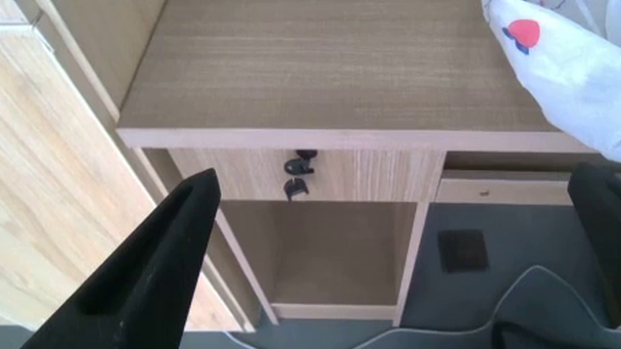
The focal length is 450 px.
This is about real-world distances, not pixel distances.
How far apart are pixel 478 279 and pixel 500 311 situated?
0.288ft

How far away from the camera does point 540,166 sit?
51.3 centimetres

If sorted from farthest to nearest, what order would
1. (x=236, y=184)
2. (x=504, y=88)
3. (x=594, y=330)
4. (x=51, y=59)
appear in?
1. (x=594, y=330)
2. (x=236, y=184)
3. (x=504, y=88)
4. (x=51, y=59)

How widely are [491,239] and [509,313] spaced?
19.4cm

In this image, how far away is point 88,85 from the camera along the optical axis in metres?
0.419

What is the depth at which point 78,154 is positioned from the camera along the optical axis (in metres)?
0.483

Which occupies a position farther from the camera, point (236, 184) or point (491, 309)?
point (491, 309)

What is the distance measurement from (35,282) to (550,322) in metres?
1.038

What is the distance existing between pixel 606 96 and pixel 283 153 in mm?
298

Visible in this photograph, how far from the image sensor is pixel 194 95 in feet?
1.517

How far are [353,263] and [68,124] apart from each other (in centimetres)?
65.8

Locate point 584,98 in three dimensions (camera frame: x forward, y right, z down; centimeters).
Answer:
(35.3, 22.4, -6.2)

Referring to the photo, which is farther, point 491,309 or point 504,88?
point 491,309

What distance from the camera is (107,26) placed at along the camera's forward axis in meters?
0.439

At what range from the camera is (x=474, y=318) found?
98.7 centimetres

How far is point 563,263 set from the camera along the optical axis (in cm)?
105.0

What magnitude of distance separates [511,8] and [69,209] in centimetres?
53.9

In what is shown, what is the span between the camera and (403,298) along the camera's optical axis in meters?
0.853

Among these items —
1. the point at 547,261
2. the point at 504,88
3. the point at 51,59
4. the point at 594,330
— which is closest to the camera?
the point at 51,59

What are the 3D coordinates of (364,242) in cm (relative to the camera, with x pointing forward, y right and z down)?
(99.5, 12.3, 15.4)

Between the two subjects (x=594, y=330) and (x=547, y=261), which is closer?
(x=594, y=330)

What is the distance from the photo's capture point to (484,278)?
1.043 meters

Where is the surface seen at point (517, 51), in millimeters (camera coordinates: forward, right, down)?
(376, 176, -104)
